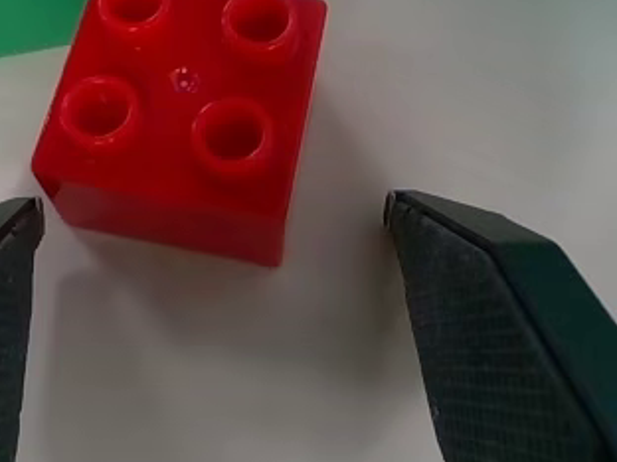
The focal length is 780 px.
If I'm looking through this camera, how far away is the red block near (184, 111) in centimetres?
9.1 centimetres, roughly.
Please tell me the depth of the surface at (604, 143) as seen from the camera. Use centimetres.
Close to 11.3 centimetres.
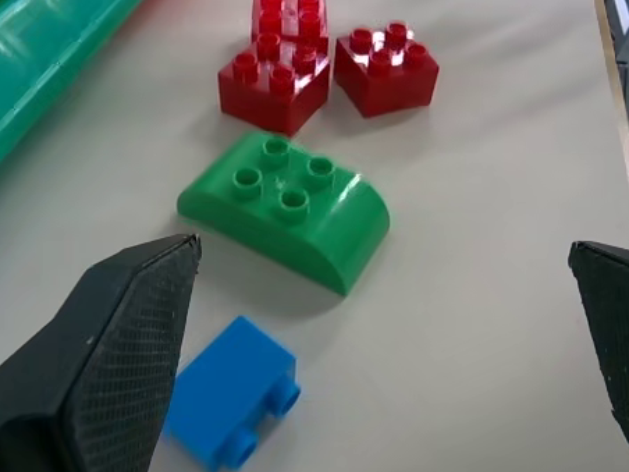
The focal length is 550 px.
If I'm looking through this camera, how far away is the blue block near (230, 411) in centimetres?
12.8 centimetres, roughly.
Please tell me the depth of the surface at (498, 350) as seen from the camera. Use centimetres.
Close to 14.8 centimetres.
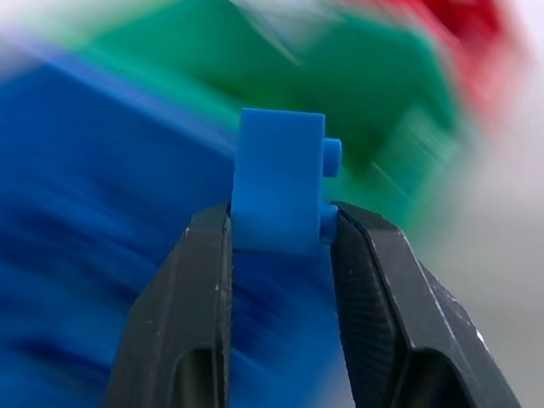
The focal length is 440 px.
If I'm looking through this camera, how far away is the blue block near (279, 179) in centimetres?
8.9 centimetres, roughly.
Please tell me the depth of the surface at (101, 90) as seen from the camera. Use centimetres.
Close to 16.8 centimetres.
